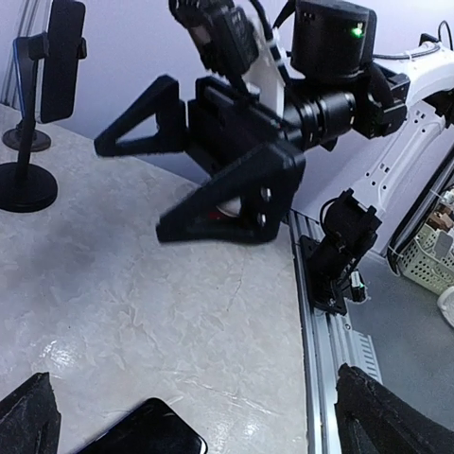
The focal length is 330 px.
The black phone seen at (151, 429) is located 7.4 in from the end effector's fingertips.
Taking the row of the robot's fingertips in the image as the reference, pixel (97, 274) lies above it.
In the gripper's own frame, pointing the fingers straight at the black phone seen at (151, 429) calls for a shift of 1.3 in to the left and 6.6 in down.
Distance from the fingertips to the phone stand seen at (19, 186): 16.3 in.
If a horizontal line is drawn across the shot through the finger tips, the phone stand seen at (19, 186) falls above it.
